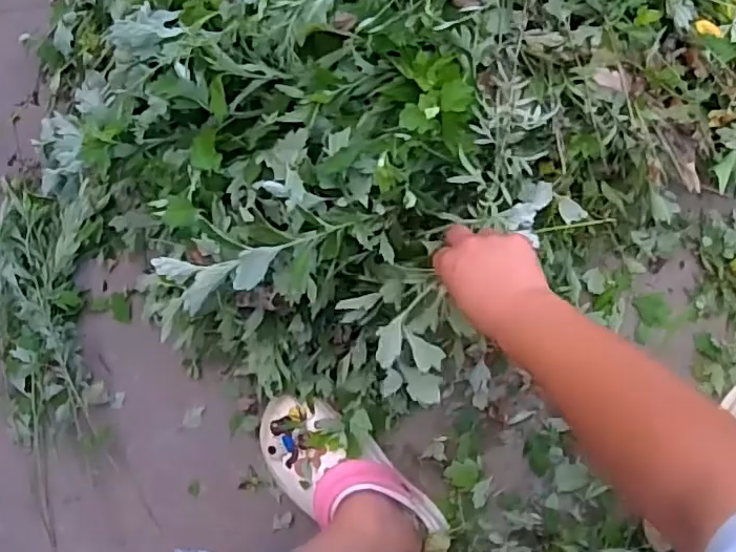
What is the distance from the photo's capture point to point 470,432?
28.34 inches

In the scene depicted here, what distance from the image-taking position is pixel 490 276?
0.472 metres

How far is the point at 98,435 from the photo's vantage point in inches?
29.29

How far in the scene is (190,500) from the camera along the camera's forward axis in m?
0.750

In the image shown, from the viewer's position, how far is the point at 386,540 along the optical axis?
0.618 metres

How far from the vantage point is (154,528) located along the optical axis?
2.493 ft

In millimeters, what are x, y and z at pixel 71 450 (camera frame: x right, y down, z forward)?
(-393, 211, 754)

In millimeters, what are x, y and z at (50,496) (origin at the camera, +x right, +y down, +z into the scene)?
(-445, 281, 768)

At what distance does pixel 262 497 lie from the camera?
2.438ft

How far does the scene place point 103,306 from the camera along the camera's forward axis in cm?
79.9

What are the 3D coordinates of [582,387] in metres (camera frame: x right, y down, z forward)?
(0.130, 0.067, 0.371)

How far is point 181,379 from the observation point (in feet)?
2.527

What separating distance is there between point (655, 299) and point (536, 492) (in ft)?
0.896
